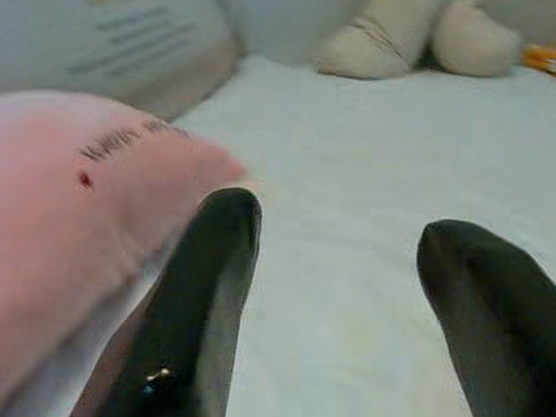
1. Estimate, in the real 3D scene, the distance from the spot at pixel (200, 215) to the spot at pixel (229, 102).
77.0 centimeters.
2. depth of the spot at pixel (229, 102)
83.3 centimeters.
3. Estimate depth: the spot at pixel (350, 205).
48.2 centimeters.
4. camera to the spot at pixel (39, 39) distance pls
49.0 centimeters.
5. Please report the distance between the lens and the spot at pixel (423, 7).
96.1 centimeters.
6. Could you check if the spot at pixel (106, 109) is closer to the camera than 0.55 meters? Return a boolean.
True
